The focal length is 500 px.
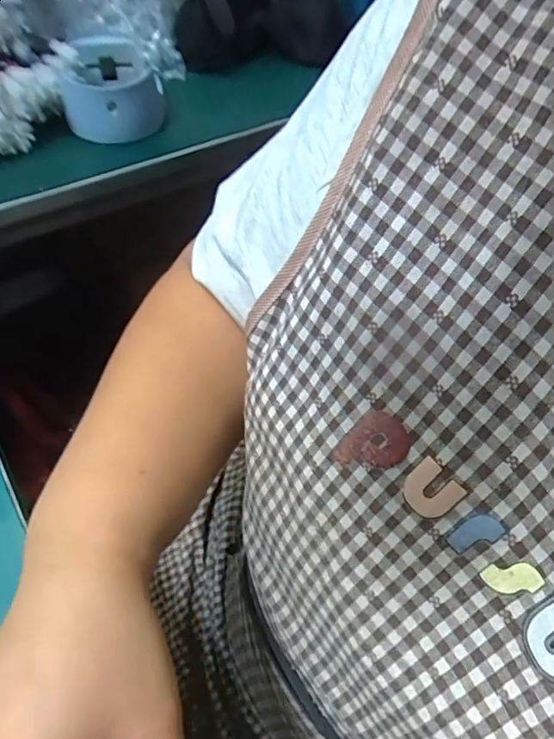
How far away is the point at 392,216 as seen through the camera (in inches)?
7.59

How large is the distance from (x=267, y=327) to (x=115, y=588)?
5.30 inches

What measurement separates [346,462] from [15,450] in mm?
690

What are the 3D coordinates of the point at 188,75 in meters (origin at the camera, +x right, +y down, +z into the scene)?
(-0.116, -0.385, 0.650)

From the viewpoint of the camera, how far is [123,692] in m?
0.17

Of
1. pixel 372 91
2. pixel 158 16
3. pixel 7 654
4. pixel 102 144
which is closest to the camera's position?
pixel 7 654

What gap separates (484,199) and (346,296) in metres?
0.06

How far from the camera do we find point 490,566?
177mm

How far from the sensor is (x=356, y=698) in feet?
0.76

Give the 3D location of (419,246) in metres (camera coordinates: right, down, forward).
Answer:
(0.054, -0.047, 0.189)

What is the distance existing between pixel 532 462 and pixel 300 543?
110mm

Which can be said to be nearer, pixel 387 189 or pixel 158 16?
pixel 387 189

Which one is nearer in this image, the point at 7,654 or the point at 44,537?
the point at 7,654

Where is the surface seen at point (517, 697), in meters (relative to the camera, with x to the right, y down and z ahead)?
(0.080, 0.109, 0.165)

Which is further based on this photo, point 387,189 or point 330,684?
point 330,684

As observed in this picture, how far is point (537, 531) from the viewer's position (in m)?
0.16

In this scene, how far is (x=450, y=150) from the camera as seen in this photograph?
182 mm

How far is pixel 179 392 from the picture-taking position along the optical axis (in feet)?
0.90

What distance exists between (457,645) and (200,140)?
1.742ft

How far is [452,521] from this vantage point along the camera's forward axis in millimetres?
185

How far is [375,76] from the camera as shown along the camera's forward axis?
20.4cm

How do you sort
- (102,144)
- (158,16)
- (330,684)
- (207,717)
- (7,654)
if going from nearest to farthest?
(7,654)
(330,684)
(207,717)
(102,144)
(158,16)

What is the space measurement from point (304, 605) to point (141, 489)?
0.324ft
